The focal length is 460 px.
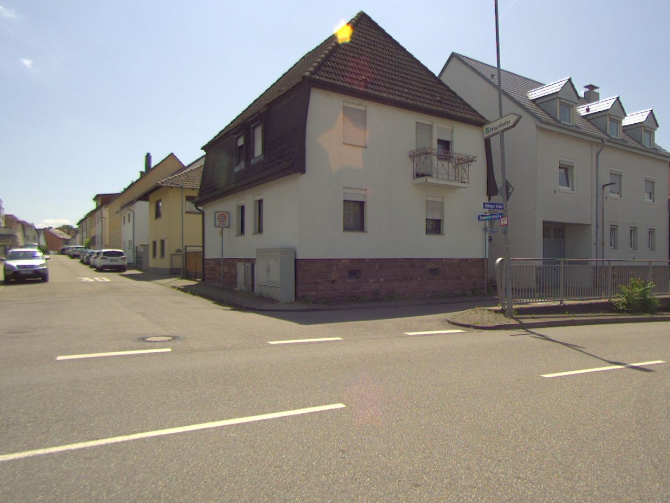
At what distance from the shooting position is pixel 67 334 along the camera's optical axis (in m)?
8.40

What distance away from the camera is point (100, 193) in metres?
72.1

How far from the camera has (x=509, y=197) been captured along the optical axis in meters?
22.0

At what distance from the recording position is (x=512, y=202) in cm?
2184

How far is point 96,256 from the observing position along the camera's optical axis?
35799 millimetres

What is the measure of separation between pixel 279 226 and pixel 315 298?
2751 mm

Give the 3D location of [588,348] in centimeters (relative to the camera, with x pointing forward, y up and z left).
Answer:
(785, -167, -456)

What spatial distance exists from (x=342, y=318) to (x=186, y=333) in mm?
3652

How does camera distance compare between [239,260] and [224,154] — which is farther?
[224,154]

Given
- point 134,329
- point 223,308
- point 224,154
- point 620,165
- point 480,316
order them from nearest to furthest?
1. point 134,329
2. point 480,316
3. point 223,308
4. point 224,154
5. point 620,165

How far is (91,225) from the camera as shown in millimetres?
72698

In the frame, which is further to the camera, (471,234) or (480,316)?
(471,234)

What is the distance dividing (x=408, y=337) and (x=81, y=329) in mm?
6167

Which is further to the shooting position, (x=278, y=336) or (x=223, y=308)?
(x=223, y=308)

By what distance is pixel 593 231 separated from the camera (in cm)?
2358

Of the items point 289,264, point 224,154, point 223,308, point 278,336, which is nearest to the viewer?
point 278,336

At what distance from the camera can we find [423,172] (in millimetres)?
16498

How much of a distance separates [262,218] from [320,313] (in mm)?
6191

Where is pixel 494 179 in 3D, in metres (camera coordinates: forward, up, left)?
(22.69, 3.48, -8.12)

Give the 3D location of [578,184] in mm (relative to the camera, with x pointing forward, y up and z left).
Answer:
(22999, 3343, -12689)

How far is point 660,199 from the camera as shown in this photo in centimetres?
2755

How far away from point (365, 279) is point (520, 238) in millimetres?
9640

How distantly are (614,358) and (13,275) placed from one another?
26025 millimetres
